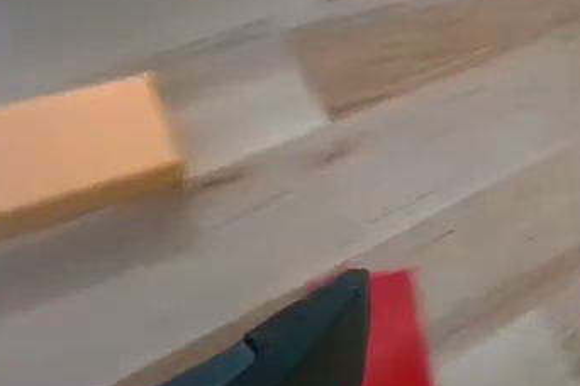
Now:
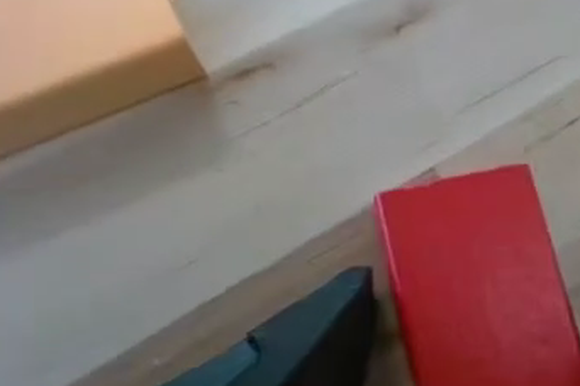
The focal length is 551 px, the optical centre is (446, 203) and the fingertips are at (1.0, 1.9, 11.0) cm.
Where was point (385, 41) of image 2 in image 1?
[321, 167]
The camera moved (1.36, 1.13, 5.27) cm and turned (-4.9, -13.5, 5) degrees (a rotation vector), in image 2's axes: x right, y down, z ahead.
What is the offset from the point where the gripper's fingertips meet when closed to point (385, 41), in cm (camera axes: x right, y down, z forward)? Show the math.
Same point in image 1: (321, 167)
Lens distortion: small
Without the rotation = (321, 167) rotated by (4.9, 13.5, -5) degrees = (448, 126)
Parallax in y = 126 − 41 = 85 px
Pixels from centre = 126 − 203 = -77 px
Depth = (focal length × move down − pixels from centre × move ahead) / parallax = (551 × 1.13 − (-77) × 5.27) / 85 = (622.63 − (-405.79)) / 85 = 1028.42 / 85 = 12.1 cm
Right of the camera = (x − centre x) × depth / focal length = (385 − 446) × 12.1 / 551 = -1.3 cm
Down from the camera = (y − centre y) × depth / focal length = (41 − 203) × 12.1 / 551 = -3.6 cm
Offset = (right, down, depth) − fingertips = (-1.3, -3.6, 12.1) − (1.0, 1.9, 11.0) = (-2.3, -5.5, 1.1) cm
Is that point where the fingertips would close? no
